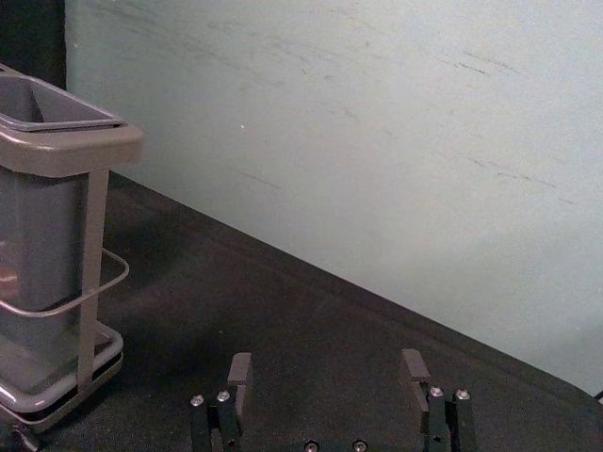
the depth at pixel column 120, row 411? (in millimeters)
Approx. 224 millimeters.

Depth reading at pixel column 259, row 29? (in millimeters)
Approx. 653 millimeters.

depth check: pixel column 374, row 117 beyond pixel column 89, row 433?
Yep.

Find which of pixel column 543, row 48 and pixel column 142, row 245 lies farther from the camera.
Pixel column 543, row 48.

What depth does the camera see pixel column 128, row 318 at? (in millimeters)
Approx. 288 millimeters.

